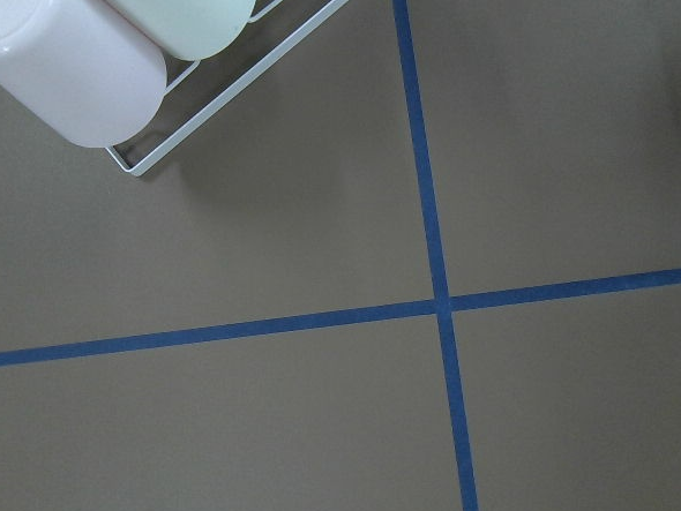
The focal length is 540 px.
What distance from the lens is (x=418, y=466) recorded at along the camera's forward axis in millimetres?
358

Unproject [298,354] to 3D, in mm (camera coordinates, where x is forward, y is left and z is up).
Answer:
(370, 29, -68)

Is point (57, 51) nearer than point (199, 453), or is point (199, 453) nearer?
point (57, 51)

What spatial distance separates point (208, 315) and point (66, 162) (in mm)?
156

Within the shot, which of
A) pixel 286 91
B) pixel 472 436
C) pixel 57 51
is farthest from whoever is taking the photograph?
pixel 286 91

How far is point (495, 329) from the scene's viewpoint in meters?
0.360

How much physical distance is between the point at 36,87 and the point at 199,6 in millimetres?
89

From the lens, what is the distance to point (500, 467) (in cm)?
35.4

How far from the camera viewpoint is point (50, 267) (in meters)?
0.389

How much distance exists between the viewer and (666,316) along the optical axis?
0.351 metres

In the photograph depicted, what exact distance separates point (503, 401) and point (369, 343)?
0.315 ft

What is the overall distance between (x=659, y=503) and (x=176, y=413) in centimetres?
32.5

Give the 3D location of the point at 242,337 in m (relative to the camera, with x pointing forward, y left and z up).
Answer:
(0.374, 0.068, -0.057)

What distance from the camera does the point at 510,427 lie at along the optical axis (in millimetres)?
355

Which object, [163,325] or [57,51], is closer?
[57,51]

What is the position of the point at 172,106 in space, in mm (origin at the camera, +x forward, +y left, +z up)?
(388, 121, 108)

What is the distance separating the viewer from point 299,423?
14.43 inches

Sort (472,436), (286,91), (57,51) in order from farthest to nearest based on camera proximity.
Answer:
(286,91)
(472,436)
(57,51)

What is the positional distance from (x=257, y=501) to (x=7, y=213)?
0.275 m

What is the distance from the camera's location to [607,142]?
1.188 ft

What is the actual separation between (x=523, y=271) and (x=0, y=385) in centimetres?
37.8

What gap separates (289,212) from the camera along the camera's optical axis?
14.84 inches
